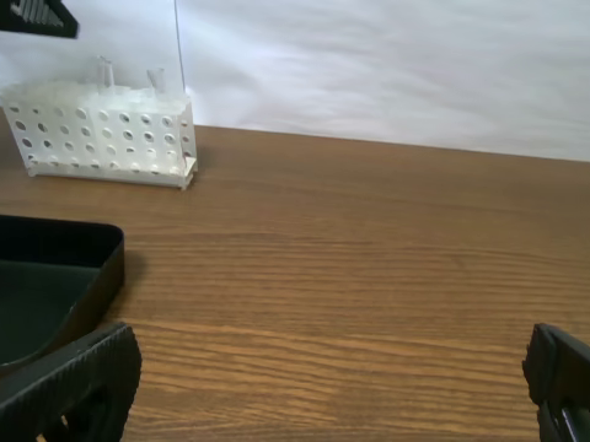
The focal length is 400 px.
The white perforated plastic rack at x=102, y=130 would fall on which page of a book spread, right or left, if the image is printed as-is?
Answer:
left
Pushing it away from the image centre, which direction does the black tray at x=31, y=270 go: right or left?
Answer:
left
